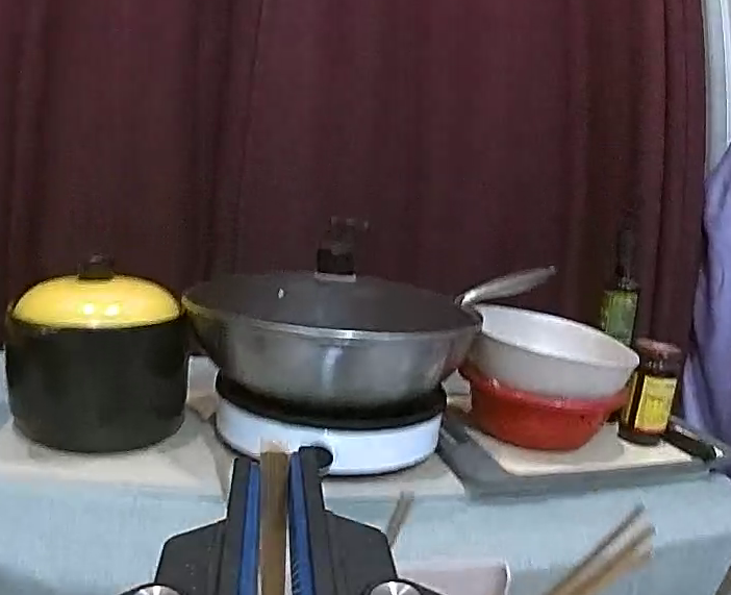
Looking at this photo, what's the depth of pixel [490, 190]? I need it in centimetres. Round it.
108 centimetres
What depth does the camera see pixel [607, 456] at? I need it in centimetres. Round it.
73 centimetres
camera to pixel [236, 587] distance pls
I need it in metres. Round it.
0.09 metres
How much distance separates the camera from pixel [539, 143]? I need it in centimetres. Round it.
110 centimetres
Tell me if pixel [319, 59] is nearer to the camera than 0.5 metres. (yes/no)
no
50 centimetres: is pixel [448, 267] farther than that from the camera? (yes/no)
yes
